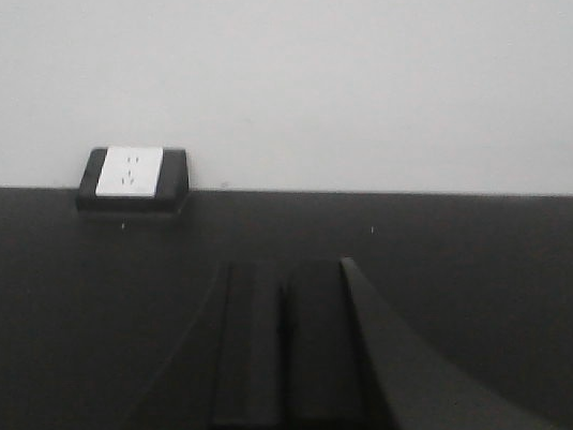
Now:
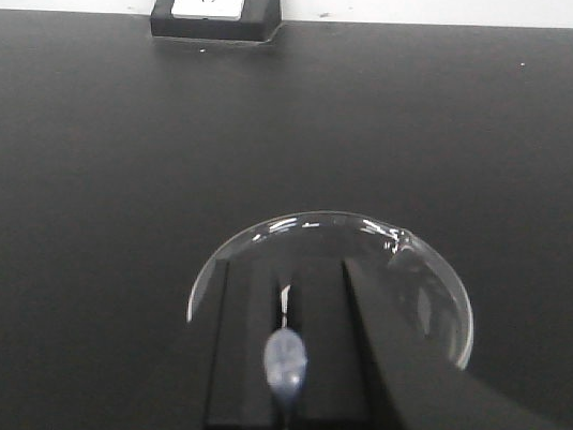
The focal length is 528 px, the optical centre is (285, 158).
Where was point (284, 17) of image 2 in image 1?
[191, 188]
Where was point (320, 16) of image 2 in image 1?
[221, 186]
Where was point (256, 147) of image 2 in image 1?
[174, 317]
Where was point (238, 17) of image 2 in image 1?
[153, 194]
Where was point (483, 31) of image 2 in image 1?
[347, 197]
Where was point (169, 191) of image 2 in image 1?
[106, 364]
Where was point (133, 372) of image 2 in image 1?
out of view
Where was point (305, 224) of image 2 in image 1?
hidden
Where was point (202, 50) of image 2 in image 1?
[123, 225]
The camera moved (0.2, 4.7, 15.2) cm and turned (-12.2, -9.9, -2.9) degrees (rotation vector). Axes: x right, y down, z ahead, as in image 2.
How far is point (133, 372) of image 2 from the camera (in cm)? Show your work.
Match in image 1: out of view, so can't triangulate
Estimated depth ~ 24.1 cm
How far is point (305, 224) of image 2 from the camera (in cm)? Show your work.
Match in image 1: hidden, so can't triangulate
Estimated depth ~ 21.7 cm
